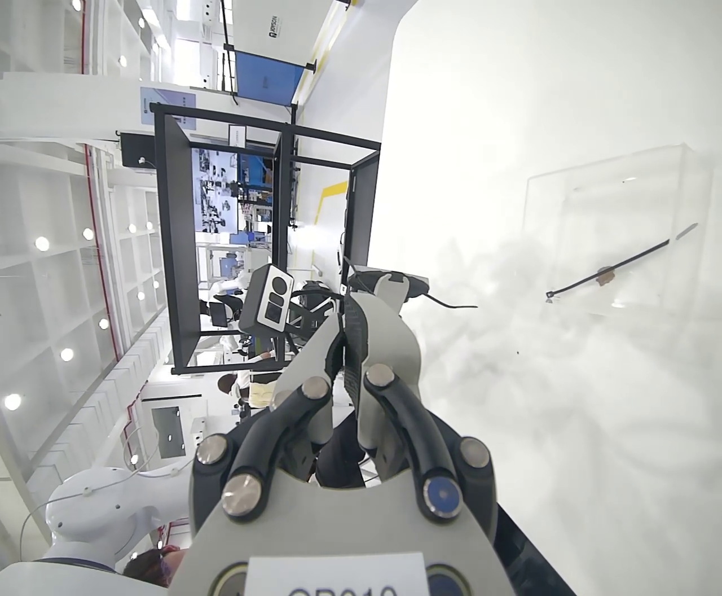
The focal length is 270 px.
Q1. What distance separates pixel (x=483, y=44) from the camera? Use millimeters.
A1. 283 millimeters.

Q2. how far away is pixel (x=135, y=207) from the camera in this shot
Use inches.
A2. 156.7 inches.

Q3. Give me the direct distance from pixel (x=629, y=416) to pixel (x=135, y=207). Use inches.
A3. 211.1 inches.

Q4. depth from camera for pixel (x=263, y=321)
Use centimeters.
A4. 24.4 centimeters.

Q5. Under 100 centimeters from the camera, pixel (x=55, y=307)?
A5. No.

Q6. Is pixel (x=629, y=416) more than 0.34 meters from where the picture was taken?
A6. No.

